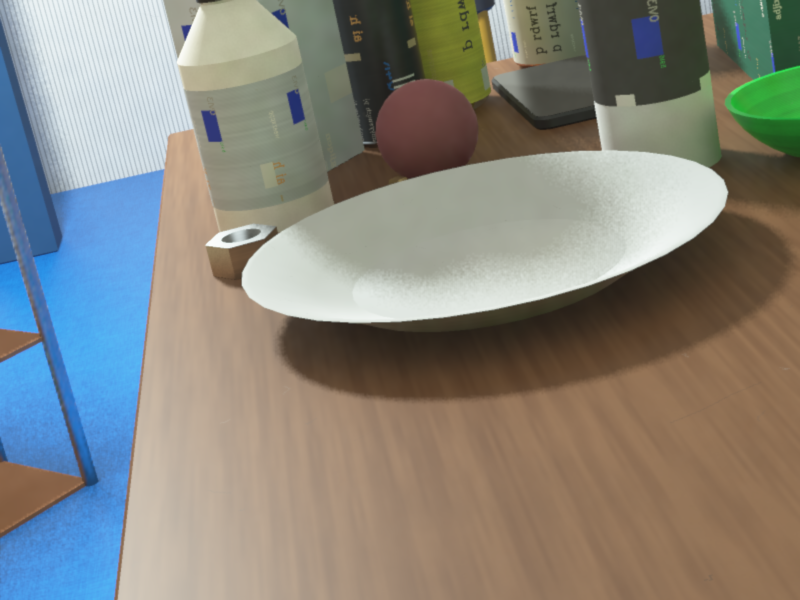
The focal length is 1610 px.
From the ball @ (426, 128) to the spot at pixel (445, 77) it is 17 centimeters.
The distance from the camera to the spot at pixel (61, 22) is 374 centimeters.
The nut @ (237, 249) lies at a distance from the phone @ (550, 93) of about 29 centimeters.
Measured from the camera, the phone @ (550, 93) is 101 centimeters away.
